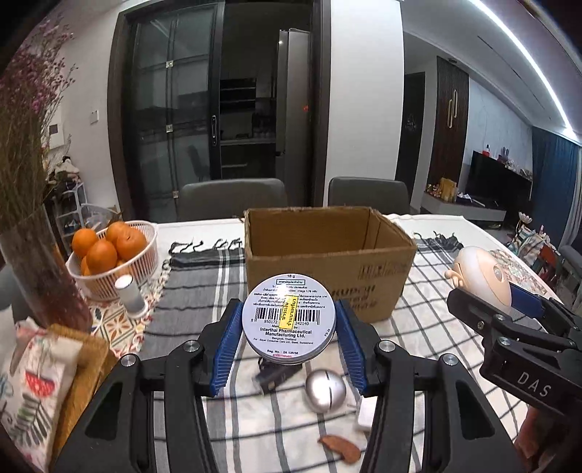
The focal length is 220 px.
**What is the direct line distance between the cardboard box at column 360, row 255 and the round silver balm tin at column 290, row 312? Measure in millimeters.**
about 166 mm

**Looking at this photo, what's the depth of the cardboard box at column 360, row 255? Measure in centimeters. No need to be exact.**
about 25 cm

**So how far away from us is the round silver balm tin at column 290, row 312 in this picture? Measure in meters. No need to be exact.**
about 0.11 m

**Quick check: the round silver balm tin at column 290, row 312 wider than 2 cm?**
yes

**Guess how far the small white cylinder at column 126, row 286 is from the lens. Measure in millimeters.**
about 303 mm

